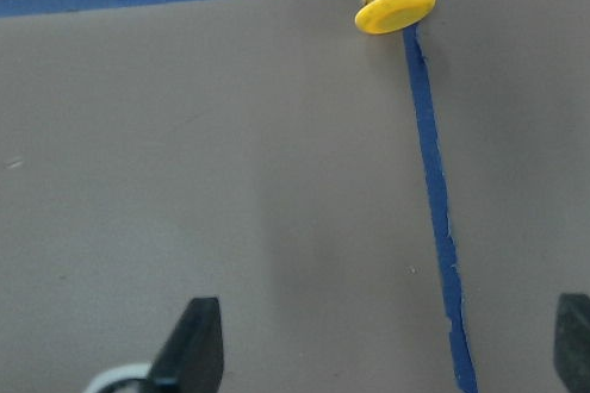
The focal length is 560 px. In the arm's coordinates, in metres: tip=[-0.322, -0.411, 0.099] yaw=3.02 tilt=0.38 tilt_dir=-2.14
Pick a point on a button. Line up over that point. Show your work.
Button: at (396, 8)
Where the gripper would land: (340, 290)
Gap right in the image ≈ 0.021 m
Gap up in the image ≈ 0.123 m
Image right, in the arm's axes = (cos(yaw), sin(yaw)) = (cos(3.02), sin(3.02)) = (-0.993, 0.121)
Image up, in the arm's axes = (-sin(yaw), cos(yaw)) = (-0.121, -0.993)
Move = gap right · image right + gap up · image up = 0.021 · (-0.993, 0.121) + 0.123 · (-0.121, -0.993) = (-0.036, -0.120) m
Goal = tip + move = (-0.322, -0.411) + (-0.036, -0.120) = (-0.358, -0.531) m
Distance to move = √((-0.036)² + (-0.120)²) = 0.125 m
Lined up already (within 0.02 m)? 0.125 ≥ 0.02, so no
